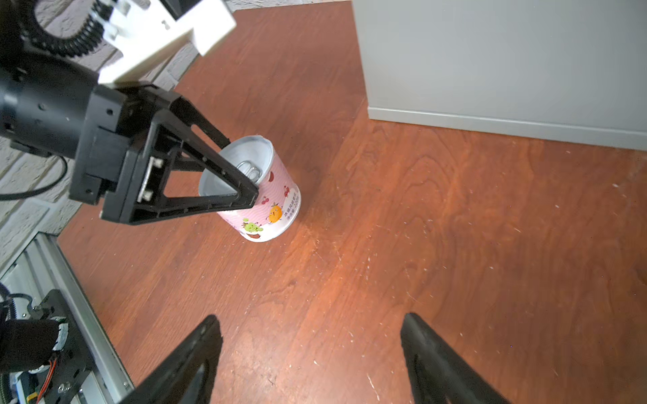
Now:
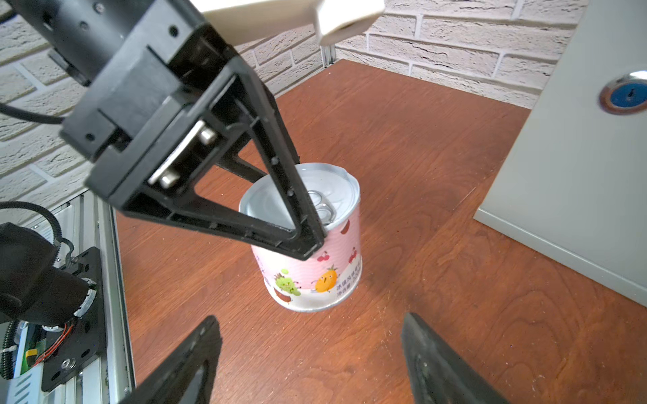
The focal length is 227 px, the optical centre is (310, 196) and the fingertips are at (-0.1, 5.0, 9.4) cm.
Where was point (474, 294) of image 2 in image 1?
[377, 181]
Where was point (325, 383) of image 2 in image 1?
[276, 301]
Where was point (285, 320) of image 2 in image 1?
[235, 270]
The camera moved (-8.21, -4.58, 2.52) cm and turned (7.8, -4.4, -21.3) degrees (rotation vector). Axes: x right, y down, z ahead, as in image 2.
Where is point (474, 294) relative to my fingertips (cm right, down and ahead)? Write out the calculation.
Match in image 1: (377, 181)
Lens distortion: small
Corrected for the turn = (377, 181) rotated by (-7.8, 4.4, 21.3) degrees = (392, 241)
Parallax in x = 392 − 474 = -82 px
Pixels from centre = 392 − 310 = 82 px
Depth = (focal length × move right − pixels from centre × move ahead) ÷ parallax = (227 × (-8.21) − 82 × 2.52) ÷ (-82) = (-1863.67 − 206.64) ÷ (-82) = -2070.31 ÷ (-82) = 25.2 cm
Right of the camera ≈ 18.4 cm
Down from the camera ≈ 10.2 cm
Offset = (right, down, depth) − fingertips = (18.4, 10.2, 25.2) − (-0.1, 5.0, 9.4) = (18.5, 5.2, 15.8) cm
Would the fingertips close on that exact spot? no
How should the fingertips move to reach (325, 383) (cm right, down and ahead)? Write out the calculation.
Match in image 1: (276, 301)
Lens distortion: small
Corrected for the turn = (276, 301) rotated by (-7.8, 4.4, 21.3) degrees = (248, 320)
Parallax in x = 248 − 325 = -77 px
Pixels from centre = 248 − 310 = -62 px
Depth = (focal length × move right − pixels from centre × move ahead) ÷ parallax = (227 × (-8.21) − (-62) × 2.52) ÷ (-77) = (-1863.67 − (-156.24)) ÷ (-77) = -1707.43 ÷ (-77) = 22.2 cm
Right of the camera ≈ 1.6 cm
Down from the camera ≈ 17.2 cm
Offset = (right, down, depth) − fingertips = (1.6, 17.2, 22.2) − (-0.1, 5.0, 9.4) = (1.7, 12.2, 12.8) cm
Would the fingertips close on that exact spot? no
